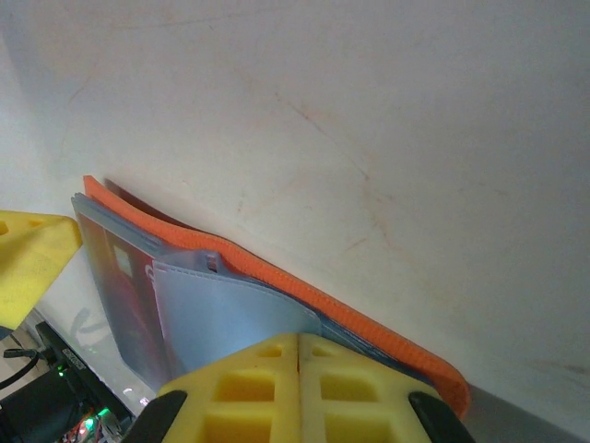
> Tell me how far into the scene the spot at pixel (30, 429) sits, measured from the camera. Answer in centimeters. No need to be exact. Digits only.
32
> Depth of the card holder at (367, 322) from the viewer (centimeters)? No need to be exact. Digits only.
8
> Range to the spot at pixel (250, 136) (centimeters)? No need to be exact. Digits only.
8
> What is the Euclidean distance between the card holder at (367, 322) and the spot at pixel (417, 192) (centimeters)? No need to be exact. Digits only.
3
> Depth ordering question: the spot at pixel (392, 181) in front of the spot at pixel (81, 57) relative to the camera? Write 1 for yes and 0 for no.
1
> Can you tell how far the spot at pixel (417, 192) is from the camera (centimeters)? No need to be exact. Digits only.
6
